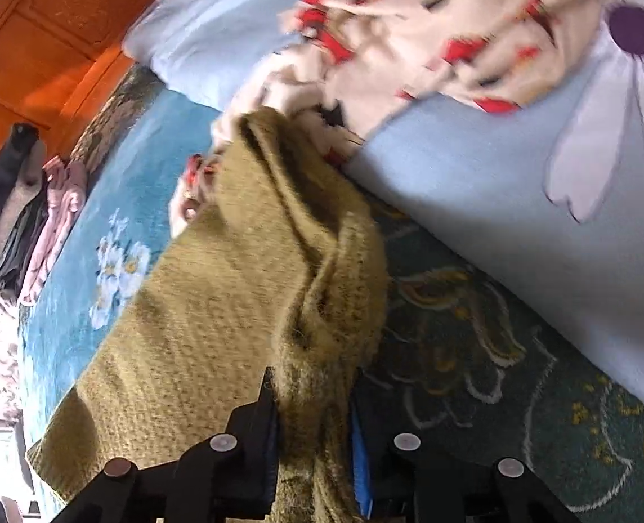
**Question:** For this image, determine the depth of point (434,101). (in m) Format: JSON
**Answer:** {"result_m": 0.155}

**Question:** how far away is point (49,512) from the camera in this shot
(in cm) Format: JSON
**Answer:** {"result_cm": 31.1}

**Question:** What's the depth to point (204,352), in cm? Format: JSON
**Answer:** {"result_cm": 19.8}

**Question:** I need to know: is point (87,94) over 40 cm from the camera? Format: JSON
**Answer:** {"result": true}

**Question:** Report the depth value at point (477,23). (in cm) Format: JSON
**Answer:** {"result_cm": 12.3}

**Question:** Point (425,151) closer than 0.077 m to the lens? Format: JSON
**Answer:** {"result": false}

